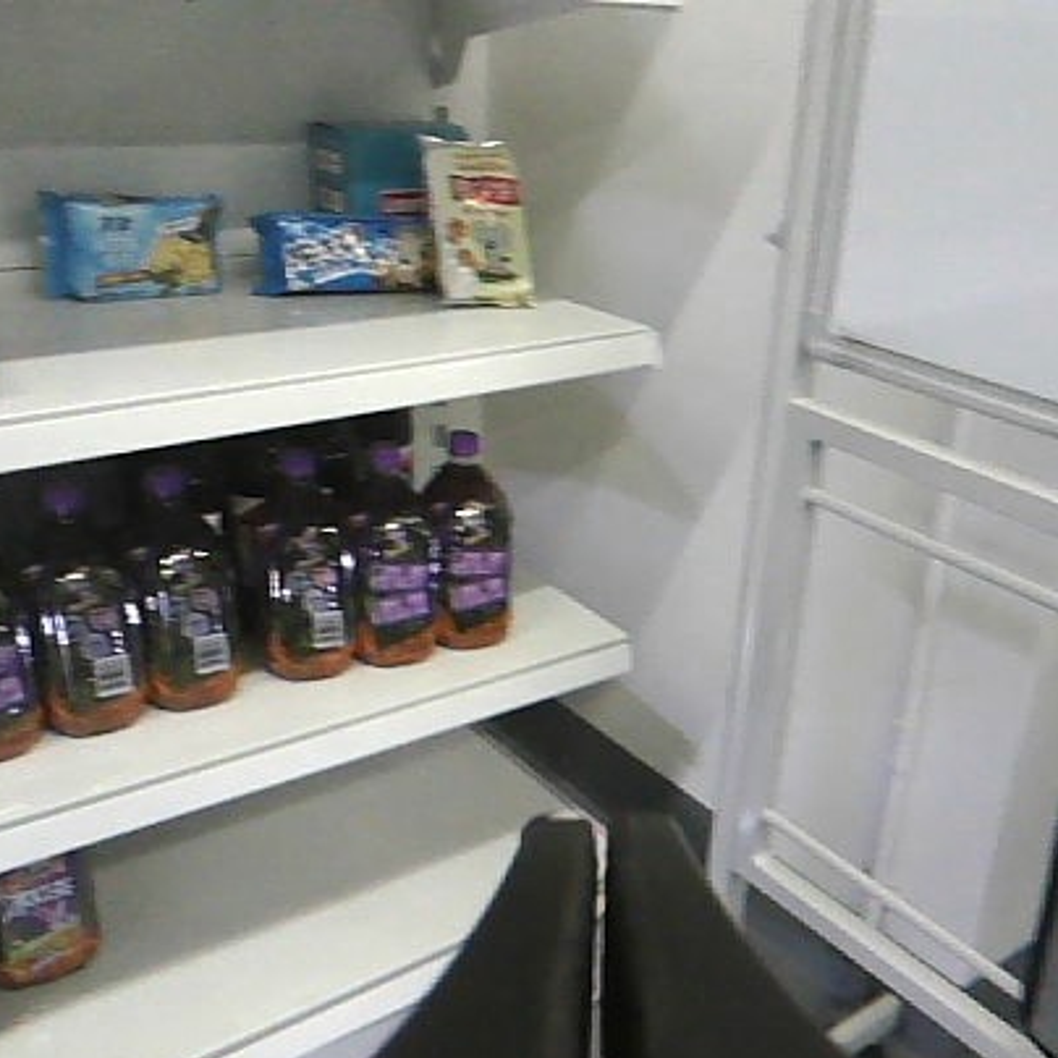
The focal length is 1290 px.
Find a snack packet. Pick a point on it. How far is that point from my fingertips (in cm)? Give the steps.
Where the fingertips would meet: at (593, 912), depth ≈ 12.0 cm
Snack packet: at (475, 184), depth ≈ 117.1 cm
Forward = object depth − fingertip depth = 117.1 − 12.0 = 105.1 cm
Right of the fingertips ≈ -10.6 cm
Down from the fingertips ≈ -39.6 cm
Total distance = √(forward² + right² + down²) = √(105.1² + (-10.6)² + (-39.6)²) = 112.8 cm
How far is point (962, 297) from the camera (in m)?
0.736
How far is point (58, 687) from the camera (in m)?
1.007
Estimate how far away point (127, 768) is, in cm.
100.0
